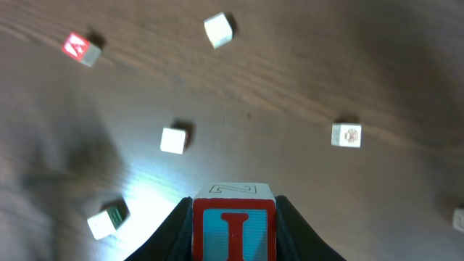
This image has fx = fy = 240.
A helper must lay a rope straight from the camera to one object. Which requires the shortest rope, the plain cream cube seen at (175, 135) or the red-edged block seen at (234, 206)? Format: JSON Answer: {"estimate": "the red-edged block"}
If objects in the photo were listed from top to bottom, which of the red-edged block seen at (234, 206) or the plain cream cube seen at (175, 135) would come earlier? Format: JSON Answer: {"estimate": "the plain cream cube"}
